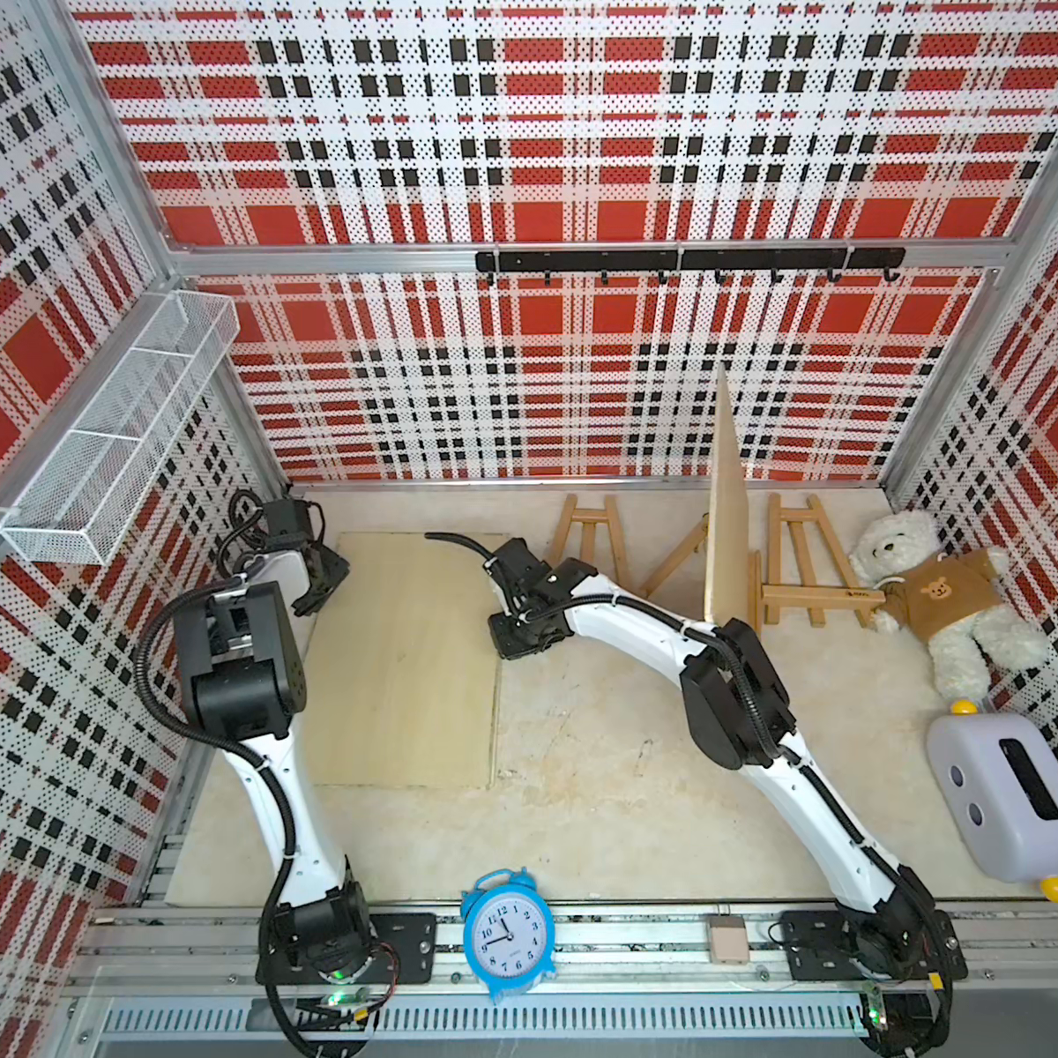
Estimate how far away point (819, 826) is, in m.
0.640
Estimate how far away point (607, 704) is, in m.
0.956
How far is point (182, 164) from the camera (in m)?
0.832
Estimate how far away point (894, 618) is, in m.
1.003
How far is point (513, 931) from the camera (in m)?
0.740
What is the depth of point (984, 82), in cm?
77.1
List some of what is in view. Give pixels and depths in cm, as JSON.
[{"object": "yellow small ball", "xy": [1057, 890], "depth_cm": 74.1}, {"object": "small beige box on rail", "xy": [726, 935], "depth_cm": 74.7}, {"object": "black hook rail", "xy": [600, 260], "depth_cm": 89.5}, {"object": "white teddy bear brown hoodie", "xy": [951, 600], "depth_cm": 96.9}, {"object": "blue alarm clock", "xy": [508, 922], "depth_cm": 74.7}, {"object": "lavender toy toaster", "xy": [1007, 792], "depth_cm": 77.3}]
